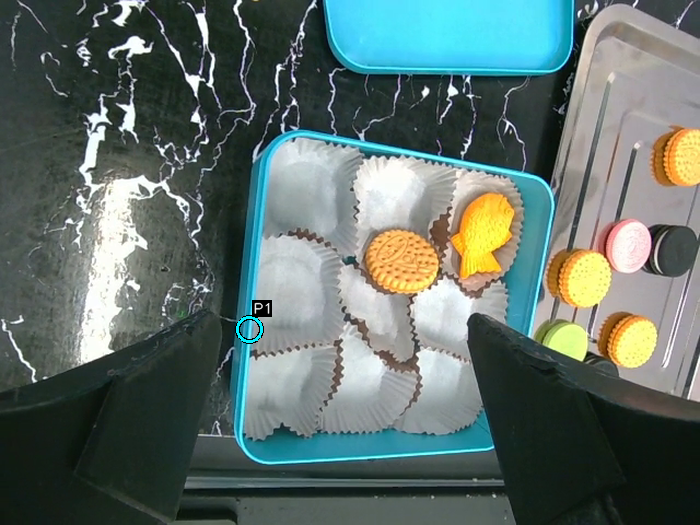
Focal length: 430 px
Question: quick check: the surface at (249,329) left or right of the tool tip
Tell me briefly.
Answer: My answer: left.

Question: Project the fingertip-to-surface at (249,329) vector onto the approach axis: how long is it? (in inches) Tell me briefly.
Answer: 1.4 inches in the pointing direction.

